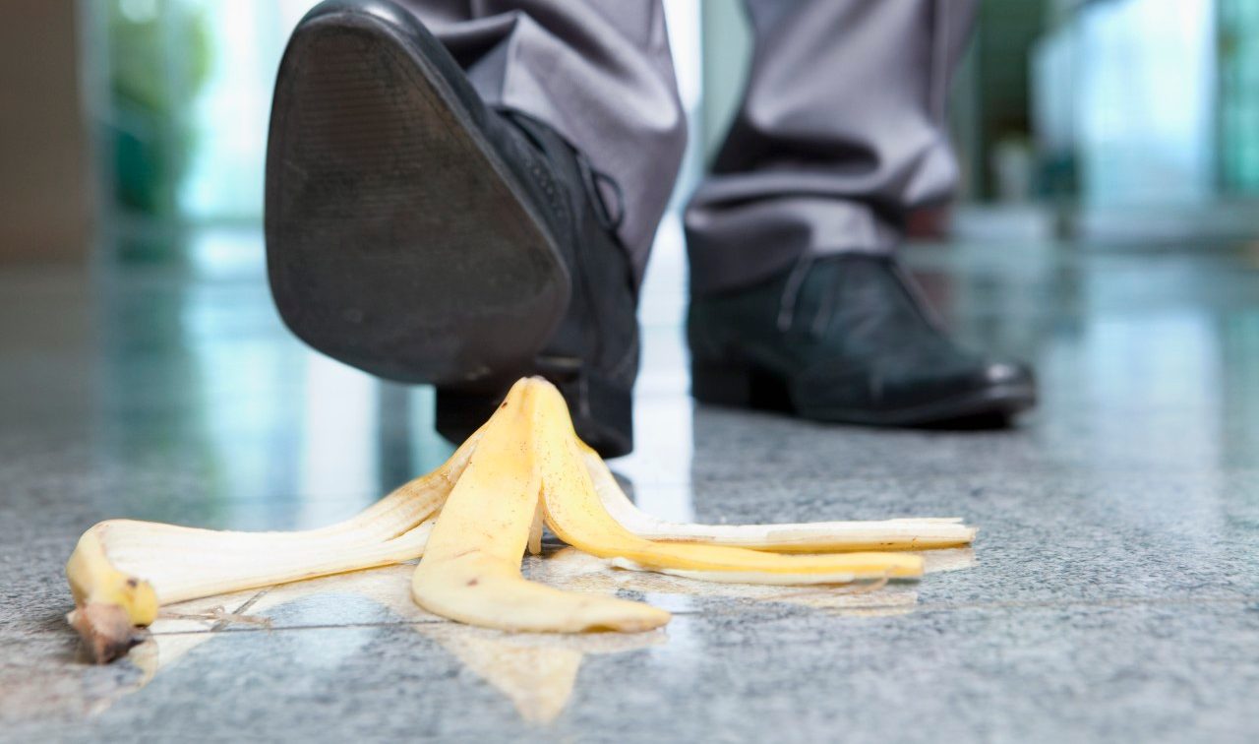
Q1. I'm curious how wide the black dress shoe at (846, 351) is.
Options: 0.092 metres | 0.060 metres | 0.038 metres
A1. 0.092 metres

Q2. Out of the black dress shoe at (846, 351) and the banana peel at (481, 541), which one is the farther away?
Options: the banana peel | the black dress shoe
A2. the black dress shoe

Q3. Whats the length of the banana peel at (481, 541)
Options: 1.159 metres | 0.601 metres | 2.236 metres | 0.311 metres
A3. 0.311 metres

